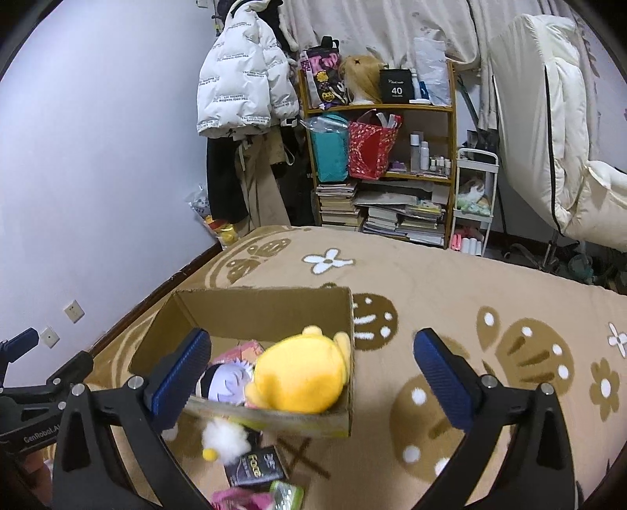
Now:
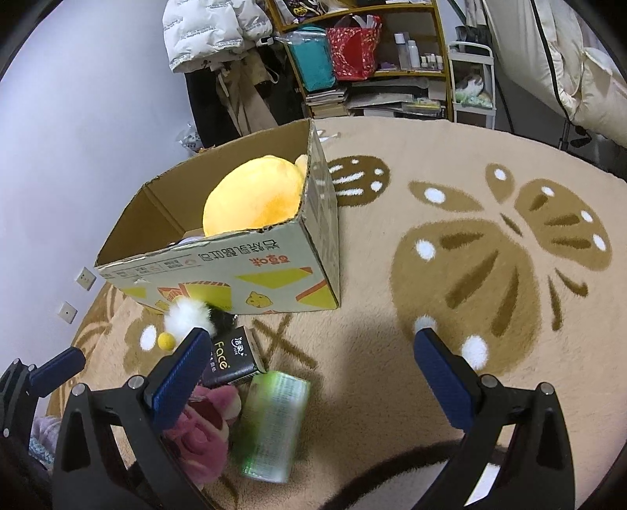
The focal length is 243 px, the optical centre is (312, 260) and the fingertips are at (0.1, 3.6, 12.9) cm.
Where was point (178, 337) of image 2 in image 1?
[222, 454]
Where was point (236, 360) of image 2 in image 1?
[269, 471]
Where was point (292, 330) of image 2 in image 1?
[311, 450]
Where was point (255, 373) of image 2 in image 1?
[280, 480]
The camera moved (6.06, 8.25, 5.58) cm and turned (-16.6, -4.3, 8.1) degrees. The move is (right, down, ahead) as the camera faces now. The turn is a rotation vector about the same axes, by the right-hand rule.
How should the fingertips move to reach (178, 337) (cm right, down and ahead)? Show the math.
Match in image 1: (222, 454)
Lens distortion: large, but it mostly cancels out here
With the camera's turn undone = (222, 454) rotated by (16.6, 4.3, -8.1) degrees = (273, 363)
Shift in x = 273 − 178 = 95 px
Pixels from centre = 273 − 312 = -39 px
Depth = (focal length × move right − pixels from centre × move ahead) / shift = (243 × 6.06 − (-39) × 5.58) / 95 = (1472.58 − (-217.62)) / 95 = 1690.2 / 95 = 17.8 cm
Right of the camera ≈ -11.6 cm
Down from the camera ≈ 6.6 cm
Offset = (right, down, depth) − fingertips = (-11.6, 6.6, 17.8) − (0.1, 3.6, 12.9) = (-11.7, 3.0, 4.9) cm
Is that point where the fingertips would close? no
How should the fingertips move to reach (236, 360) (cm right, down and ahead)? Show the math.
Match in image 1: (269, 471)
Lens distortion: large, but it mostly cancels out here
With the camera's turn undone = (269, 471) rotated by (16.6, 4.3, -8.1) degrees = (314, 371)
Shift in x = 314 − 236 = 78 px
Pixels from centre = 314 − 312 = 2 px
Depth = (focal length × move right − pixels from centre × move ahead) / shift = (243 × 6.06 − 2 × 5.58) / 78 = (1472.58 − 11.16) / 78 = 1461.42 / 78 = 18.7 cm
Right of the camera ≈ -6.5 cm
Down from the camera ≈ 8.5 cm
Offset = (right, down, depth) − fingertips = (-6.5, 8.5, 18.7) − (0.1, 3.6, 12.9) = (-6.6, 4.9, 5.8) cm
Is that point where the fingertips would close? no
